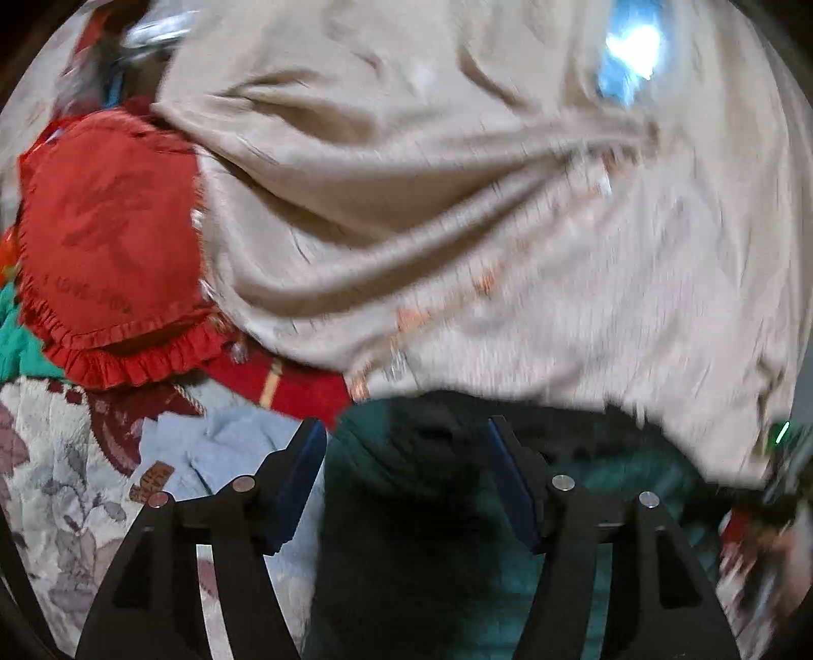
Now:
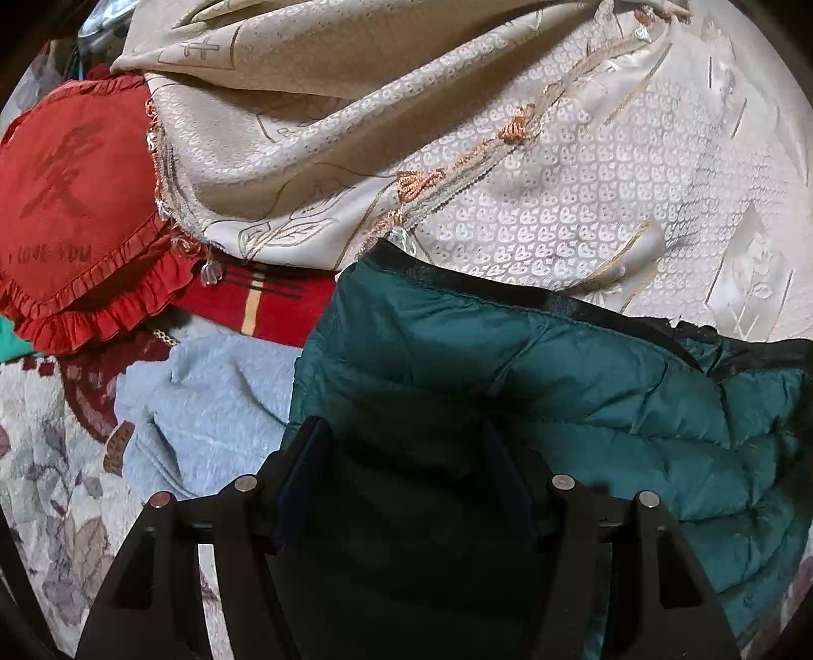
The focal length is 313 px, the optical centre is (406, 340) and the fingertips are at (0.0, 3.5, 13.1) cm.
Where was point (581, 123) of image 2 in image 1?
[534, 280]
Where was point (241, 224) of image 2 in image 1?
[273, 321]
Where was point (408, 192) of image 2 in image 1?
[404, 325]
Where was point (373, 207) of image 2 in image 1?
[377, 329]
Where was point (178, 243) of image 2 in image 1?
[216, 323]
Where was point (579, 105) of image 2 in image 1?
[535, 264]
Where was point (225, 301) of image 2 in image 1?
[248, 377]
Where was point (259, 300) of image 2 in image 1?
[277, 383]
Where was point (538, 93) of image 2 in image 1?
[507, 250]
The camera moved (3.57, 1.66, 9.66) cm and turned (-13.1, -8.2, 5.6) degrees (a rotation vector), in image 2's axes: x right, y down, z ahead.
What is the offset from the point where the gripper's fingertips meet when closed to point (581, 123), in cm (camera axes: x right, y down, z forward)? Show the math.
In image 1: (534, 280)
Lens distortion: too large to triangulate
Depth by eye ≈ 15.8 cm
Right of the camera ≈ 12.5 cm
Down from the camera ≈ -15.6 cm
Offset = (right, down, depth) - fingertips = (12.5, -15.6, 15.8) - (0.0, 3.5, 13.1) = (12.5, -19.1, 2.7) cm
If I closed now, would that point be between the fingertips? no
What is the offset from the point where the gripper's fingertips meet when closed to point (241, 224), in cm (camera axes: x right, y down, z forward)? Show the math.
In image 1: (273, 321)
Lens distortion: too large to triangulate
Depth by eye ≈ 22.1 cm
Right of the camera ≈ -13.7 cm
Down from the camera ≈ -9.6 cm
Offset = (right, down, depth) - fingertips = (-13.7, -9.6, 22.1) - (0.0, 3.5, 13.1) = (-13.7, -13.1, 9.0) cm
If I closed now, would that point be between the fingertips? no
